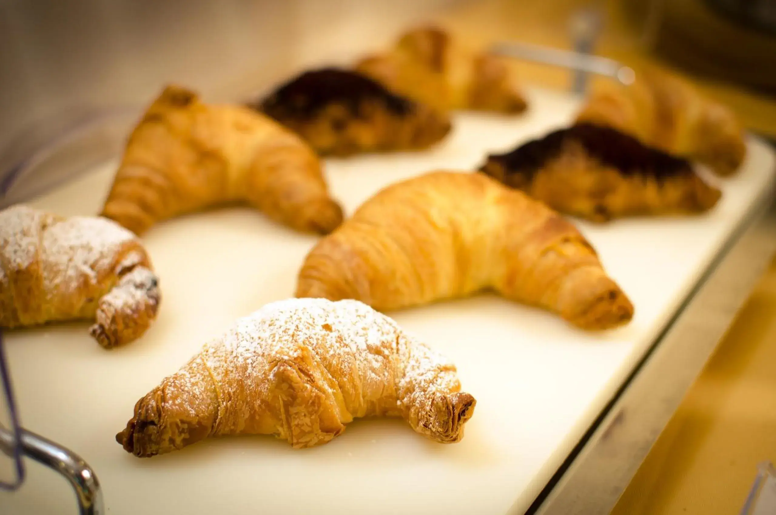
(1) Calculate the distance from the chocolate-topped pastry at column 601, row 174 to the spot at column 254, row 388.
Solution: 0.257 m
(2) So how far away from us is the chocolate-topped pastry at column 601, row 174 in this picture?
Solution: 0.654 m
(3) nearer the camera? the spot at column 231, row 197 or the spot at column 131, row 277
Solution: the spot at column 131, row 277
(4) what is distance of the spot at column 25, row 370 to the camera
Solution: 0.533 m
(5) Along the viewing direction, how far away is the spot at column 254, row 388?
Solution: 0.492 m
